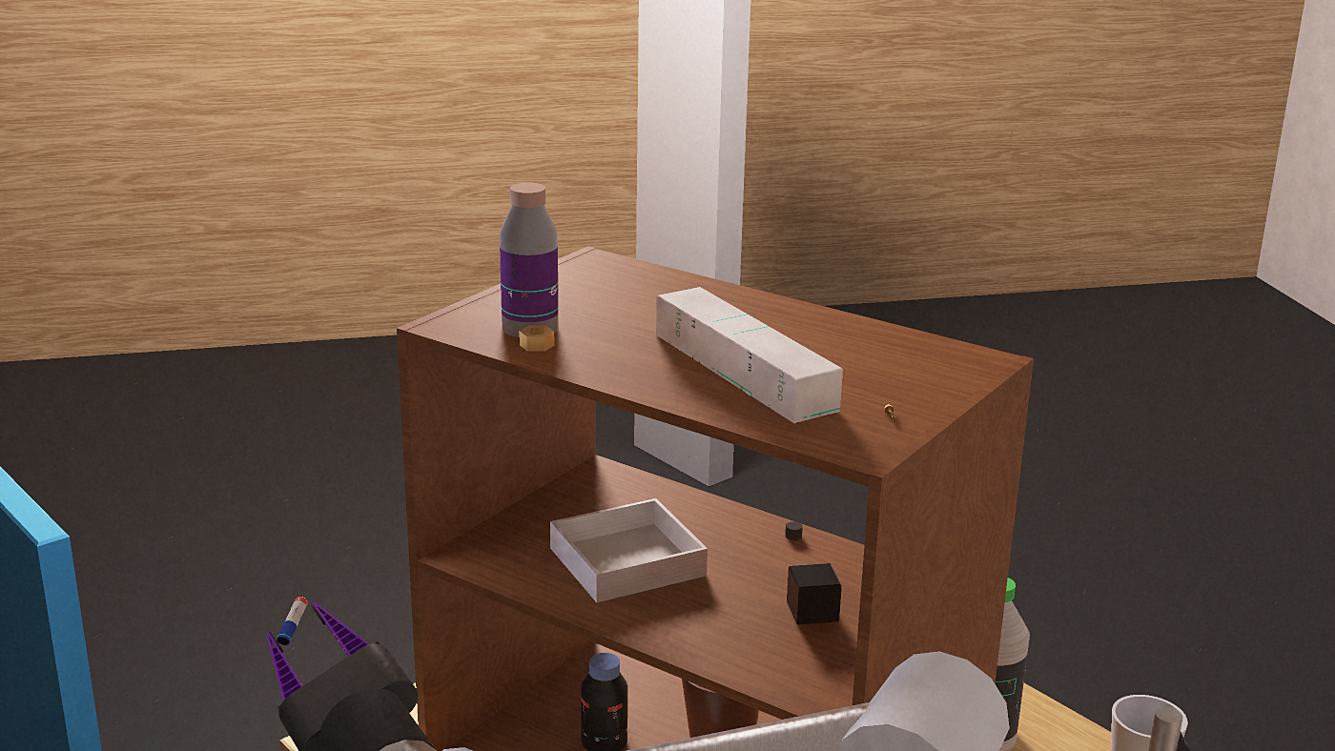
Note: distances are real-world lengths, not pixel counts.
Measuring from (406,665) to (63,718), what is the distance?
991 mm

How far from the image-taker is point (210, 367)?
4.670m

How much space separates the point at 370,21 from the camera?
4531mm

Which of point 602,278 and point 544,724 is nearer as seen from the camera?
point 602,278

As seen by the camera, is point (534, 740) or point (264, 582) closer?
point (534, 740)

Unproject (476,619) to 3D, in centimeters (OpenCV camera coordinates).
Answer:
(-18.9, 24.2, 158.4)

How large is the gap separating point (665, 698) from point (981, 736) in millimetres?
704

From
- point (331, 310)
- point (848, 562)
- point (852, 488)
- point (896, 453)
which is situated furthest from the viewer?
point (331, 310)

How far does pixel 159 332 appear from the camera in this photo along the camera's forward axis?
4.751 m

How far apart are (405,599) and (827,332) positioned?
229.8cm

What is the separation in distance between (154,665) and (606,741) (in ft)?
6.467

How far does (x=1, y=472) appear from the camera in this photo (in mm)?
2445

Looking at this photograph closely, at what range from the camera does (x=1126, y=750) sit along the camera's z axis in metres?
1.502

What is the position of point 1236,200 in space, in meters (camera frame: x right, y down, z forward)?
(1.920, -0.591, 5.408)

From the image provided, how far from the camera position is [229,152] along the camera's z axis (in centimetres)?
458.8

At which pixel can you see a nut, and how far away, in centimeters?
(536, 338), 134.9 centimeters

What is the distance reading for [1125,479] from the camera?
4.116m

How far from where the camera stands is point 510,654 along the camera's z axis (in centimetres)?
165.0
